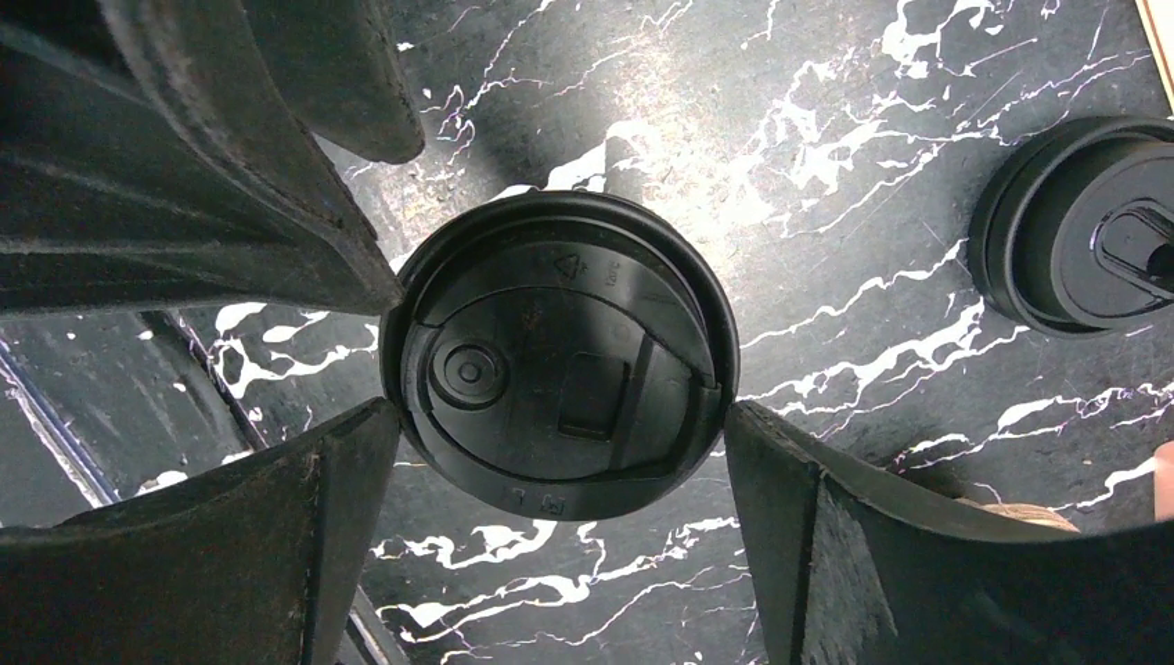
Input: To pick up the black lid near (560, 374), how wide is it across? Measure in cm.
Output: I'd estimate 8.4 cm.
Input: Estimate the camera's range to the black lid near (560, 374). Measure in cm.
Output: The camera is 13.8 cm from the black lid near (560, 374).
